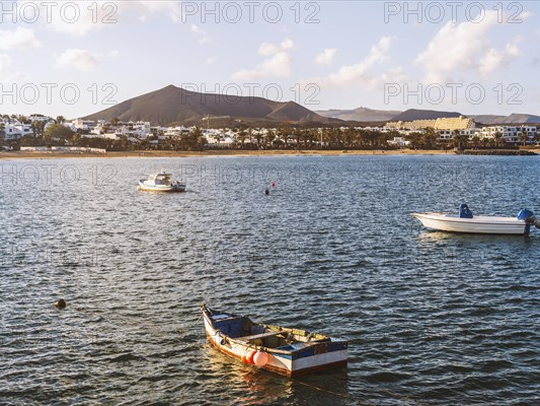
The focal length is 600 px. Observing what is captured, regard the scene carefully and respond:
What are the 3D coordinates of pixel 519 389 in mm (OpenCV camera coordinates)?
(10246, 7645, 24288)

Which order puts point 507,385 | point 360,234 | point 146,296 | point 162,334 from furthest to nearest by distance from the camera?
point 360,234 > point 146,296 > point 162,334 > point 507,385

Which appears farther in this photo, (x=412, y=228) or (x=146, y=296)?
(x=412, y=228)

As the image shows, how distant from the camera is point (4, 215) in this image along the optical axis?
79266 millimetres

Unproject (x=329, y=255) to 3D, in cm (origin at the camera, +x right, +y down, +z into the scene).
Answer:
(497, 434, 4939)

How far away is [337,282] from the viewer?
4033 cm

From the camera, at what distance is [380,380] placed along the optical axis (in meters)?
25.3

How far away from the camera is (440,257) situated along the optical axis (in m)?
48.9

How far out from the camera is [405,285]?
3950 cm

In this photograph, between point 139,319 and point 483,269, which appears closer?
point 139,319

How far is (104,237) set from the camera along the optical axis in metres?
60.4

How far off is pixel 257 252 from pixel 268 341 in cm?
2355

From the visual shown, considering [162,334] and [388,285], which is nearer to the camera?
[162,334]

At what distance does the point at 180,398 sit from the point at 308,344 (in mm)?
5799

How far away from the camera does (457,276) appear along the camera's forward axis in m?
42.1

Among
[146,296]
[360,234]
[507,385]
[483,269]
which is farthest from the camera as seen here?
[360,234]

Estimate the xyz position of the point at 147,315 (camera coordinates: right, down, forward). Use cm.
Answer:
(-693, 633, 3379)

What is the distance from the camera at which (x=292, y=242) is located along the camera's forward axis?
55877 mm

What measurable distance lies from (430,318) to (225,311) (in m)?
11.5

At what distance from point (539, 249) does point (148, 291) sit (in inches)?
1367

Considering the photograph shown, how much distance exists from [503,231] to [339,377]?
38147 millimetres

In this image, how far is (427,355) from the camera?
2762 cm

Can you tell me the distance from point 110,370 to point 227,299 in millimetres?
11100
